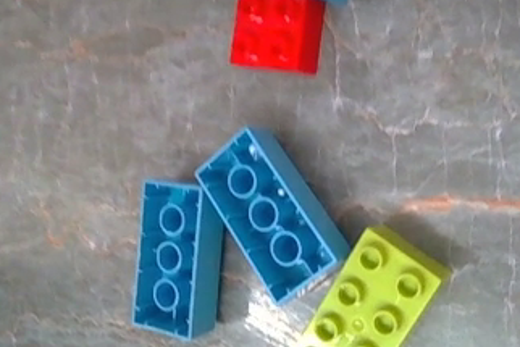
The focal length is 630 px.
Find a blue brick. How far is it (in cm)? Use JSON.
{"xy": [278, 221], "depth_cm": 24.5}
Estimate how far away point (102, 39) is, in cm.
32.5
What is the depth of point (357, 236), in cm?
25.1
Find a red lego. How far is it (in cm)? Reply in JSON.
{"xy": [278, 34], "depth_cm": 25.4}
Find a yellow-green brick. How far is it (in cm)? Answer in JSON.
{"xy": [381, 292], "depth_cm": 22.5}
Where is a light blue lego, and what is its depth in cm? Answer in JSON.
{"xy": [181, 228], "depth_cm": 26.5}
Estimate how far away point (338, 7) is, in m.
0.261
